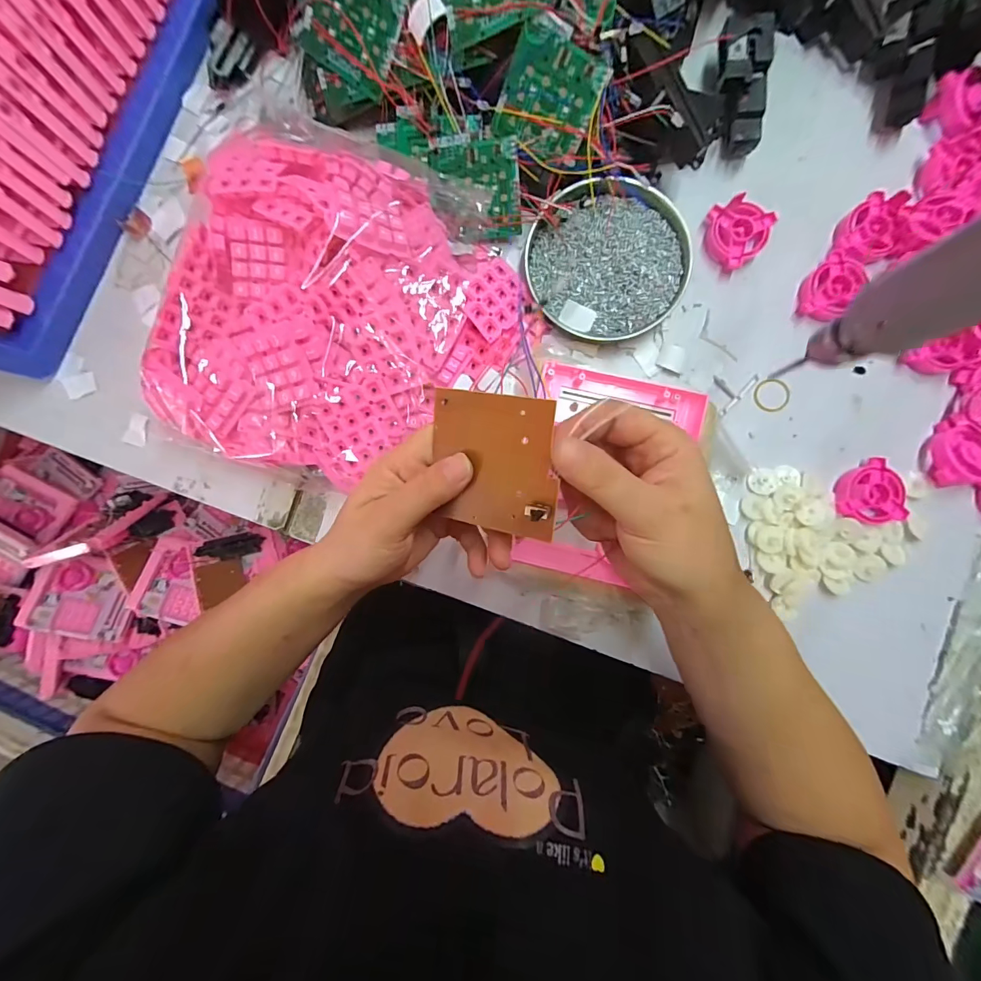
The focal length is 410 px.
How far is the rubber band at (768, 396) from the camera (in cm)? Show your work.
Edge pixels: (751, 396), (790, 396)
Real size: about 3.4 cm
Size in the image = 790 - 751 = 39 px
Distance = focal length * real size / size in the image = 410 * 3.4 / 39 = 35.7 cm
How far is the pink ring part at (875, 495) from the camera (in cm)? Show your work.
Edge pixels: (832, 491), (906, 491)
Real size: about 6.2 cm
Size in the image = 906 - 832 = 74 px
Distance = focal length * real size / size in the image = 410 * 6.2 / 74 = 34.4 cm
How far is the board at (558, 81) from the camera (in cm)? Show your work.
Edge pixels: (571, 38), (524, 151)
Real size: about 9.2 cm
Size in the image = sqrt((571 - 524)^2 + (151 - 38)^2) = 122 px
Distance = focal length * real size / size in the image = 410 * 9.2 / 122 = 30.9 cm
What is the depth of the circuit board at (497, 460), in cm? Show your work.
Edge pixels: (495, 394), (495, 532)
Real size: about 7.2 cm
Size in the image = 532 - 394 = 138 px
Distance = focal length * real size / size in the image = 410 * 7.2 / 138 = 21.4 cm
